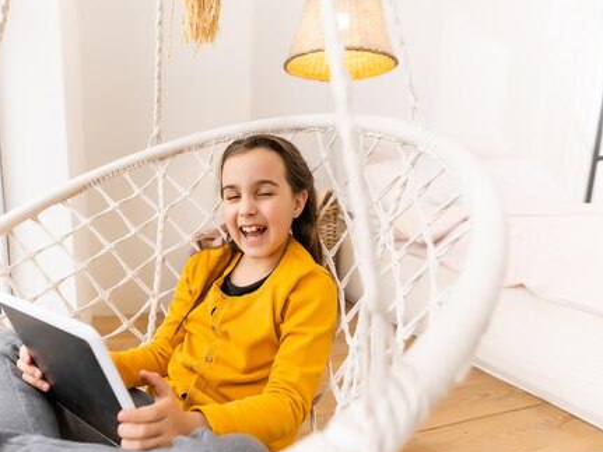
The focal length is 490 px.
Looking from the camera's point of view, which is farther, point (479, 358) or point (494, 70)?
point (494, 70)

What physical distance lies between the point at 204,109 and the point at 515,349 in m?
1.30

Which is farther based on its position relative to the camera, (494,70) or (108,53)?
(494,70)

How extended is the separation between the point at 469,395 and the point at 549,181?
1210mm

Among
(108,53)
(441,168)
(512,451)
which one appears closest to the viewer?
(441,168)

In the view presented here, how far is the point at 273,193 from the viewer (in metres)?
0.76

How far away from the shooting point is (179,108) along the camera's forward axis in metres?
1.78

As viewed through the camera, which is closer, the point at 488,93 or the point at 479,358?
the point at 479,358

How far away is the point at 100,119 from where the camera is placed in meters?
1.65

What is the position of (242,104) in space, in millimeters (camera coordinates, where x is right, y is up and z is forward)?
(-232, 471, 1901)

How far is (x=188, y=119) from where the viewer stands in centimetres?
180

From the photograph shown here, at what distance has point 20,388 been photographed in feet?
1.82

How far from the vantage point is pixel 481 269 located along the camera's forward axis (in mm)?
356

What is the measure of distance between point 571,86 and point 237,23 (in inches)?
58.1

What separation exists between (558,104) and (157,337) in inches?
84.5

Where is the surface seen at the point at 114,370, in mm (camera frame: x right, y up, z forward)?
(-175, -134, 435)

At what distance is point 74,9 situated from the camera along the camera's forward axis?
4.90 feet

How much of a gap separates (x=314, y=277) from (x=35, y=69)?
0.93 m

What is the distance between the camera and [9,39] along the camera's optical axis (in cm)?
115

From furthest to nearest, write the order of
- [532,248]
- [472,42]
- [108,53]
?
[472,42] → [108,53] → [532,248]

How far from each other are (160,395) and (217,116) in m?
1.45

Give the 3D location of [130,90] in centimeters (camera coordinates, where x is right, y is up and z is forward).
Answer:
(-60, 48, 168)

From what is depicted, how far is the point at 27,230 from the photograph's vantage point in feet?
4.06
